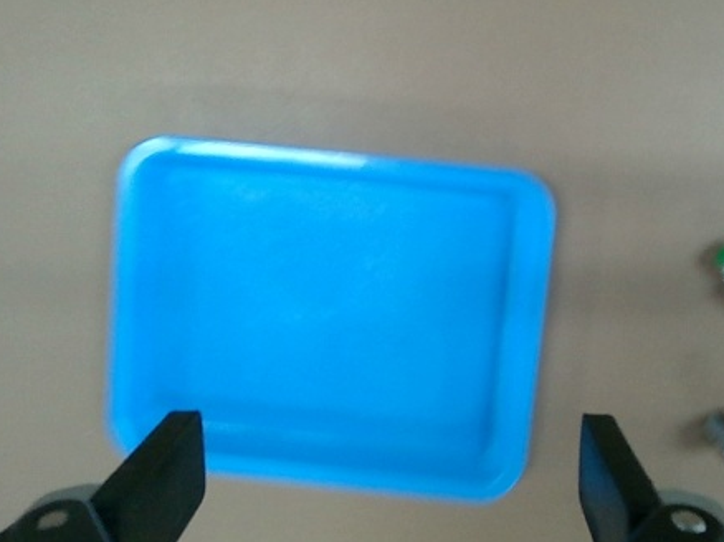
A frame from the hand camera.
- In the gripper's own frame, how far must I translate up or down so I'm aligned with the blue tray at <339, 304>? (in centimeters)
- 4.7 centimetres down
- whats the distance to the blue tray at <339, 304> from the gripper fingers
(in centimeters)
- 36.1 centimetres
